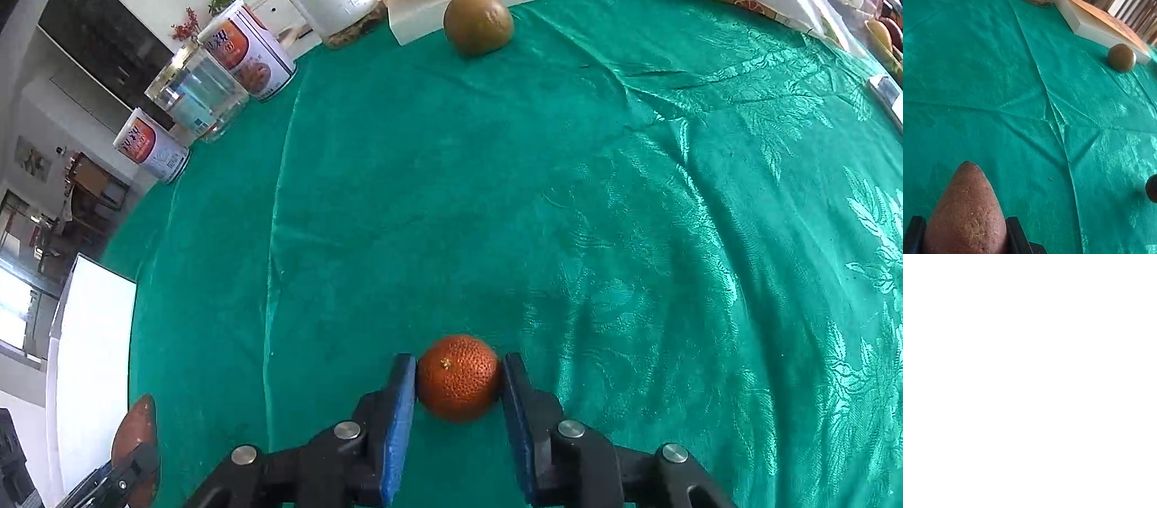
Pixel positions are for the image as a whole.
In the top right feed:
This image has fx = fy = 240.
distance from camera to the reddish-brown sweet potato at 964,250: 8.4 centimeters
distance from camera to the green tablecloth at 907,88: 19.0 centimeters
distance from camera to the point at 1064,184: 20.9 centimeters
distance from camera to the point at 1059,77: 29.6 centimeters
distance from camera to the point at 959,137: 18.6 centimeters
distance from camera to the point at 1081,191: 21.4 centimeters
